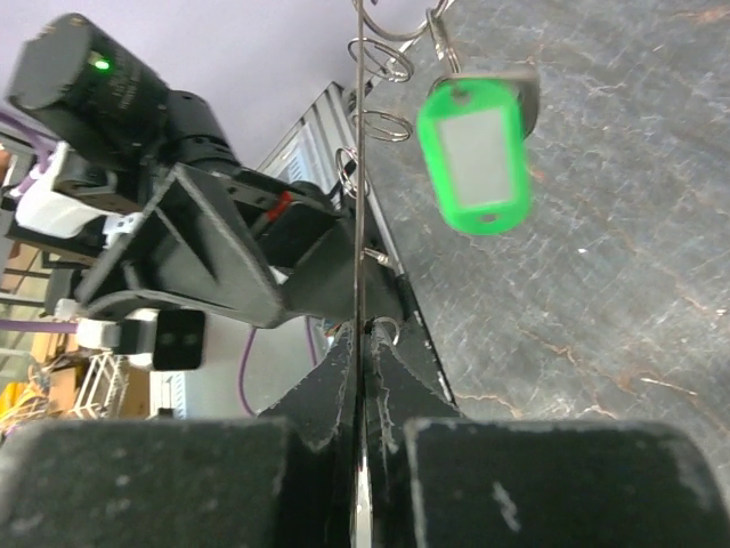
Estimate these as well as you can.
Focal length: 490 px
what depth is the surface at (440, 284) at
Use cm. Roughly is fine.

I'd say 49 cm.

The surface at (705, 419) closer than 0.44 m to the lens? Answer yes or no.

Yes

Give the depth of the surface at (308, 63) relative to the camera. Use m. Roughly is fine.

About 0.70 m.

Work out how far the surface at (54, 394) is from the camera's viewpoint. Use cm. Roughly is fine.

Somewhere near 280 cm.

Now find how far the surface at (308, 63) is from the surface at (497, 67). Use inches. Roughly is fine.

My estimate is 12 in.

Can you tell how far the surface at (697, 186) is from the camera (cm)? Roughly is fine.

Approximately 35 cm.

